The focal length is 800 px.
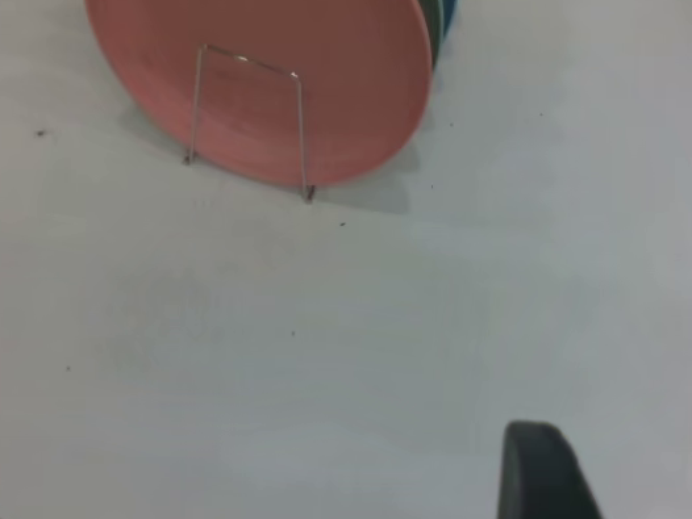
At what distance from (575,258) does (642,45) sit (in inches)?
8.50

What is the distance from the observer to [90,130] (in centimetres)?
53.1

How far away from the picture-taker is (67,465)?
1.364ft

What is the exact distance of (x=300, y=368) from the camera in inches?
18.09

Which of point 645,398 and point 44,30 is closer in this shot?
point 645,398

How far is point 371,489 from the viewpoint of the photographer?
0.43 meters

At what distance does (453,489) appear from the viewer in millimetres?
433

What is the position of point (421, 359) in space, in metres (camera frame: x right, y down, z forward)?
(0.045, 0.059, 0.471)

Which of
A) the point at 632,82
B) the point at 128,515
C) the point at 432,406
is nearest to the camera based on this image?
the point at 128,515

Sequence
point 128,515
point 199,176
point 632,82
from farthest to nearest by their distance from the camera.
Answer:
point 632,82 > point 199,176 > point 128,515

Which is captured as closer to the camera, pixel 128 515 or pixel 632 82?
pixel 128 515

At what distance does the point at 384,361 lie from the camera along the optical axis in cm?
46.8

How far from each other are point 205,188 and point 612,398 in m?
0.28

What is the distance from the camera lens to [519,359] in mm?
478

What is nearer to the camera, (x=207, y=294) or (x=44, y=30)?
(x=207, y=294)

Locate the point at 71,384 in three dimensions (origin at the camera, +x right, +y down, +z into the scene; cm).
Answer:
(-15.1, 6.9, 43.9)

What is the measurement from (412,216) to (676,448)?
20.9cm

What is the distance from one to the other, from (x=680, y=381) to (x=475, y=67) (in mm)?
267

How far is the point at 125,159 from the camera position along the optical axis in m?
0.52

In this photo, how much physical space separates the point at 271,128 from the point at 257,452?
8.16 inches

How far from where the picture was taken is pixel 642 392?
0.48 meters

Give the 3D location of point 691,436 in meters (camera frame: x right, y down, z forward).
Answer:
(0.198, 0.102, 0.464)

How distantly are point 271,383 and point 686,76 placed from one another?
0.40 metres
